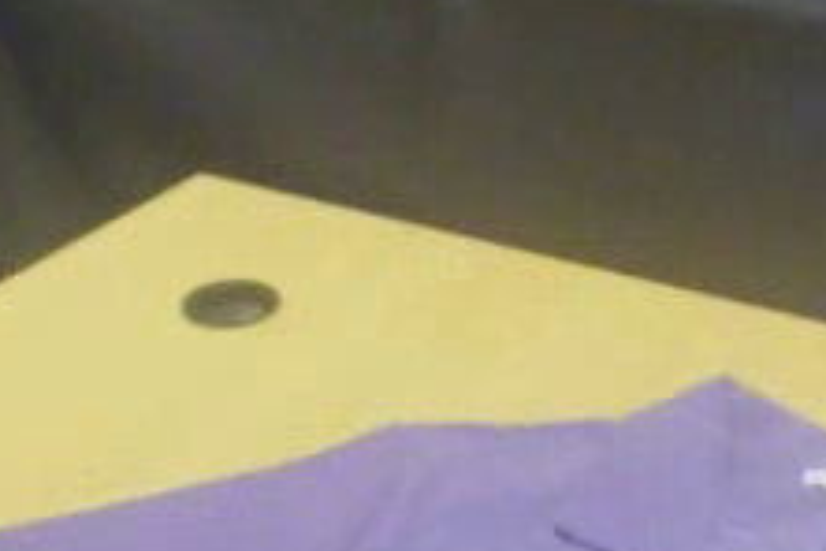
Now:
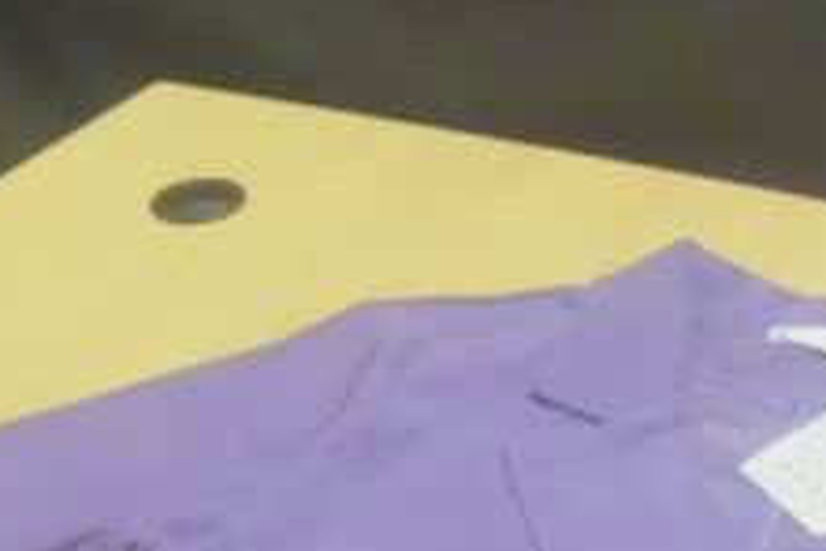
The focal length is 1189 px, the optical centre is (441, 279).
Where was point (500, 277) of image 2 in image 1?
[532, 398]
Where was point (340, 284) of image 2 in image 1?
[369, 405]
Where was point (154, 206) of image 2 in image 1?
[187, 306]
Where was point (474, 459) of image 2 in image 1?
out of view
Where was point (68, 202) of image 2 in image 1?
[100, 295]
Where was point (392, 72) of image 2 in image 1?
[437, 175]
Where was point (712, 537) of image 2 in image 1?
out of view
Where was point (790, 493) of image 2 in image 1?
out of view
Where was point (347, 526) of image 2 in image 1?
out of view
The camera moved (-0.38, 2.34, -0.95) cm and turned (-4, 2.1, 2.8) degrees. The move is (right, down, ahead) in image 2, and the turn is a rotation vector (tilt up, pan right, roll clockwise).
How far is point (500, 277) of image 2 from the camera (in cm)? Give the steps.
In image 1: (532, 398)
Lens distortion: too large to triangulate
Estimated depth ~ 54.9 cm
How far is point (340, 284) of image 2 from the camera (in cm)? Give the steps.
In image 1: (369, 405)
Lens distortion: too large to triangulate
Estimated depth ~ 54.2 cm
